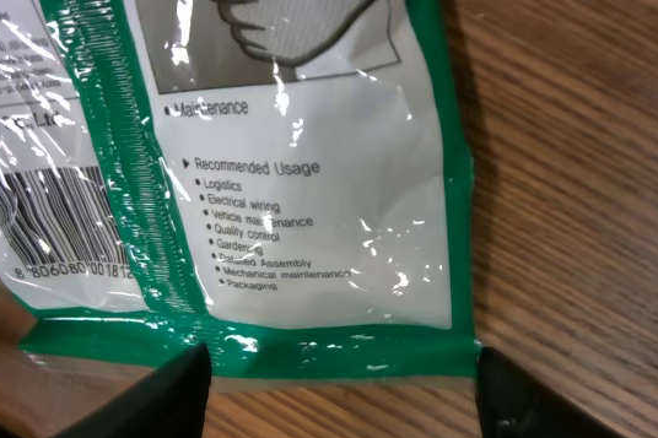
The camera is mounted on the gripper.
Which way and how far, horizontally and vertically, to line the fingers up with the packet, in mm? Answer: 27 to the left; 46 up
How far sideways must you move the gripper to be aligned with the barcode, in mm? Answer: 78 to the left
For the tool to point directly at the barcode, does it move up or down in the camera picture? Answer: up
